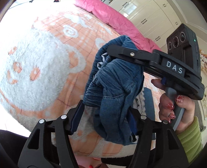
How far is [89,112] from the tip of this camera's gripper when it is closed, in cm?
3.3

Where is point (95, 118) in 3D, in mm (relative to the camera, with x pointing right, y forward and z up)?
(-13, 129, -62)

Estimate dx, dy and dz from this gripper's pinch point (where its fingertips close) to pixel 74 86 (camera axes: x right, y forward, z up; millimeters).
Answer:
(-54, 10, 28)

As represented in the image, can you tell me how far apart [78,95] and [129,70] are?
3.83 inches

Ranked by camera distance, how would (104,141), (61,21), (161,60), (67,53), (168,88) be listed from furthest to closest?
(61,21), (67,53), (104,141), (168,88), (161,60)

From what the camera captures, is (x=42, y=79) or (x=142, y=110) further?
(x=142, y=110)

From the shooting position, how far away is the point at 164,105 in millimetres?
98

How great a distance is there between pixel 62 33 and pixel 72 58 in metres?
0.114

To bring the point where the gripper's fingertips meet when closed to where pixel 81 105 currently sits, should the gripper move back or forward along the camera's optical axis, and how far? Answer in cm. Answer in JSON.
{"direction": "back", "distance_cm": 2.7}

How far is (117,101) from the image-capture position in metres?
0.093

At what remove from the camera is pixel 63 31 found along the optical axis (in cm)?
19.3

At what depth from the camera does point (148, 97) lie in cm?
28.6

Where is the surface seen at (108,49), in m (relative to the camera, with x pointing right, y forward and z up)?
(0.007, 0.105, 0.047)

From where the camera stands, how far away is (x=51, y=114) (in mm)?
96

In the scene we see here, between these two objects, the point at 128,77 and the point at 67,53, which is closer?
the point at 128,77

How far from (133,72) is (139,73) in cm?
1.1

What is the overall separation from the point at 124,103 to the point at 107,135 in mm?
68

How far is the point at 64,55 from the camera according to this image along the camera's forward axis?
153 mm

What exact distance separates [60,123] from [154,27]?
3.083m

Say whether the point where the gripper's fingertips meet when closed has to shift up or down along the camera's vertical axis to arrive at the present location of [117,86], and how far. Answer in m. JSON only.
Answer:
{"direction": "up", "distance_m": 0.029}

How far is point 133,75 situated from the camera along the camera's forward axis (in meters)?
0.096

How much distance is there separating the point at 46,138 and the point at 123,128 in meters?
0.106

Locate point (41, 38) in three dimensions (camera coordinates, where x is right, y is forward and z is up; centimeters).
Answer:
(-14.8, 12.6, 10.5)

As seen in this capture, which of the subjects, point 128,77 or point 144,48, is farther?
point 144,48

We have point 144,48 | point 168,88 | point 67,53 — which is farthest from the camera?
point 144,48

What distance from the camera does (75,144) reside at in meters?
0.099

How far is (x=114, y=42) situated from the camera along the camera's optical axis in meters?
0.109
